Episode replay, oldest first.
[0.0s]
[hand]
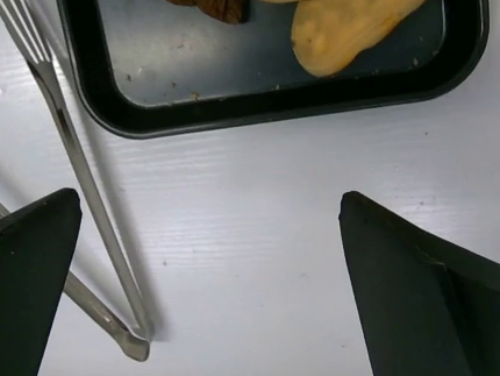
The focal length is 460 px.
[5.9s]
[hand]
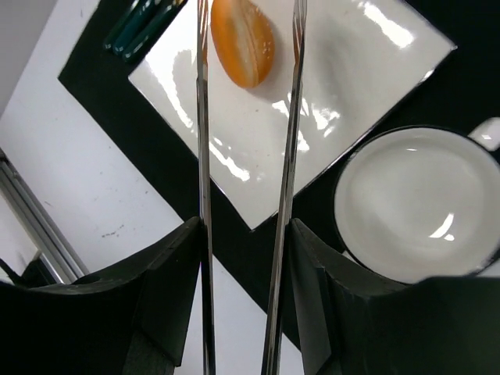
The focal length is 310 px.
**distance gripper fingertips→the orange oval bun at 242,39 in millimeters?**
It's 160 millimeters.

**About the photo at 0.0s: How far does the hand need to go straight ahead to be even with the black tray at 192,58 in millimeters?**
Something like 146 millimeters.

